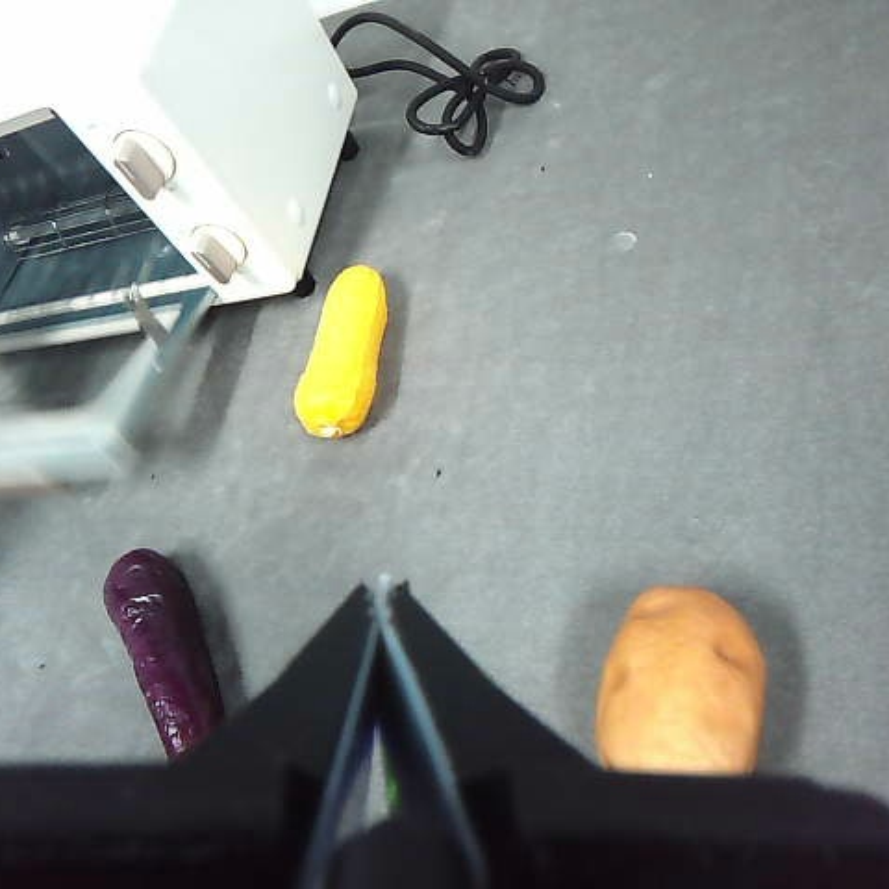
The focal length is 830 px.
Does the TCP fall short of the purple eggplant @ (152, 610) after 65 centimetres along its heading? no
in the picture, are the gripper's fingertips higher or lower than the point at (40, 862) higher
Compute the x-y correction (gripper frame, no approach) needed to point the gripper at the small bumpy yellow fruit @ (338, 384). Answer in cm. 2.8 centimetres left, 7.3 centimetres down
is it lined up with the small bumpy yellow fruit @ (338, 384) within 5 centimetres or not no
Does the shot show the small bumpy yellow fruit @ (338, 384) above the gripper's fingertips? yes
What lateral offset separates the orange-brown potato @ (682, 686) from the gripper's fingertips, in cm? 10.6 centimetres right
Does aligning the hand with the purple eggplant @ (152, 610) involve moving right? no
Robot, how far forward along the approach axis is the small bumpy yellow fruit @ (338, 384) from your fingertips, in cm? 35.4 centimetres
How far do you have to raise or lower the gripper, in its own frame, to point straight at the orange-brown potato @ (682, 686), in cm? 11.7 centimetres down
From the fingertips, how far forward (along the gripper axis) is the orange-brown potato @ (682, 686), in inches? 5.2 inches
